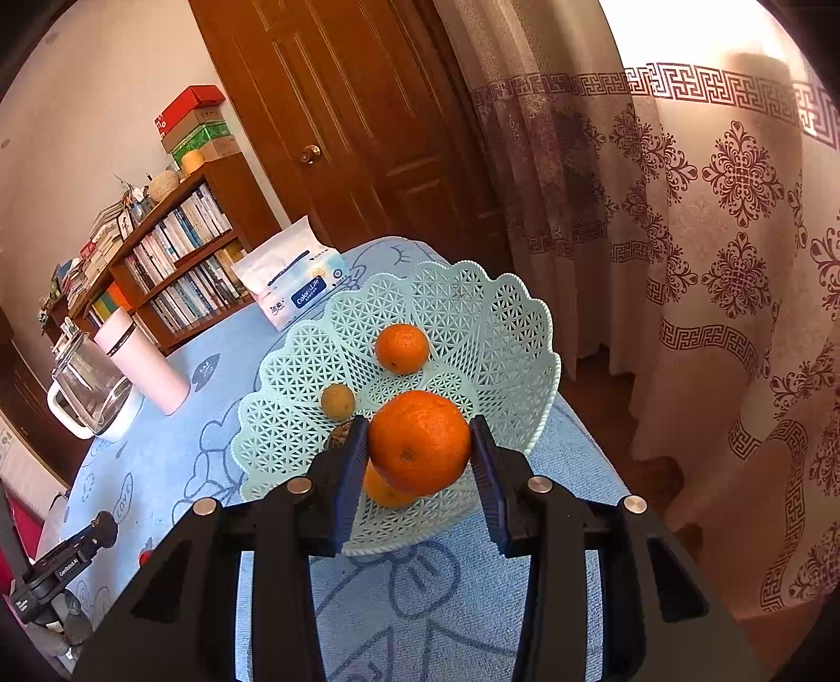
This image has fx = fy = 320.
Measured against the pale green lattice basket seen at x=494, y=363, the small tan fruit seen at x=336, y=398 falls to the left in the image.
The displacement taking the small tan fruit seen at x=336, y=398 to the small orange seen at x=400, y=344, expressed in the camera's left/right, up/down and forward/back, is 5 centimetres to the right, 4 centimetres up and 0 centimetres back.
